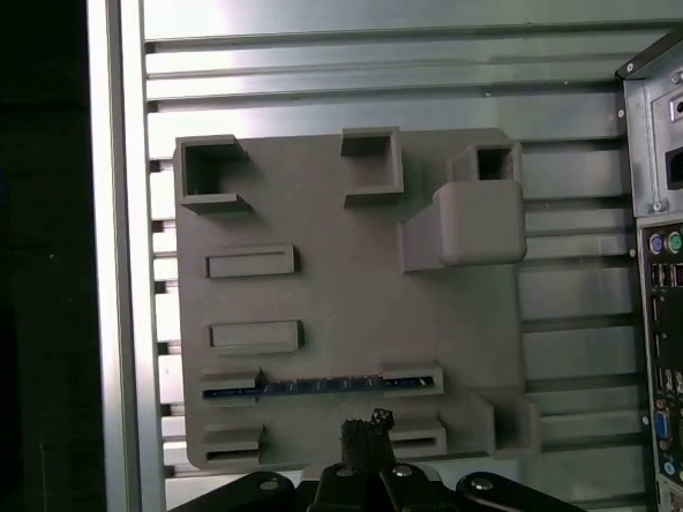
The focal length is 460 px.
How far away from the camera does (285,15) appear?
1.004 ft

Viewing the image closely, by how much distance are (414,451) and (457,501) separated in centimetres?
17.4

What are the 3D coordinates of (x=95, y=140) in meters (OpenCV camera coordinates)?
(-0.162, -0.077, 0.298)

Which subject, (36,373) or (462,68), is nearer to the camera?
(462,68)

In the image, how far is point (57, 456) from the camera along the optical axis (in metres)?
1.075

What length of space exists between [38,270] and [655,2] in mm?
1256

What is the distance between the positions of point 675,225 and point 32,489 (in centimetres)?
136.1

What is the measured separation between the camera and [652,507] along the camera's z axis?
298 mm

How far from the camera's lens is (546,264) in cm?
30.5

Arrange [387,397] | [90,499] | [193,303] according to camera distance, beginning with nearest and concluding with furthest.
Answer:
[387,397]
[193,303]
[90,499]

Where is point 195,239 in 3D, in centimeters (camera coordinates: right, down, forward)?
(-9.3, -1.1, 29.1)

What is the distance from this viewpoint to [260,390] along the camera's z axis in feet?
0.877

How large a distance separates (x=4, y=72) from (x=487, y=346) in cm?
135.8

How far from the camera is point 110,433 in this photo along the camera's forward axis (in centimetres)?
29.0

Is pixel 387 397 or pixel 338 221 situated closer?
pixel 387 397

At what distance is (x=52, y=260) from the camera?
1.103 meters

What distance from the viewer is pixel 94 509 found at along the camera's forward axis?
1.074 metres

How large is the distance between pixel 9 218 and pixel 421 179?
1190mm

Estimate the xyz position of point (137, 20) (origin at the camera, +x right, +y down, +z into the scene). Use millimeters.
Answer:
(-136, -158, 303)

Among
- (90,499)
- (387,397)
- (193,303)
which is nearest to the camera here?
(387,397)

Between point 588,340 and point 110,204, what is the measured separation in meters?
0.329

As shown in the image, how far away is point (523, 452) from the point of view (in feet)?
0.839

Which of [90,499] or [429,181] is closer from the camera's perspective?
[429,181]
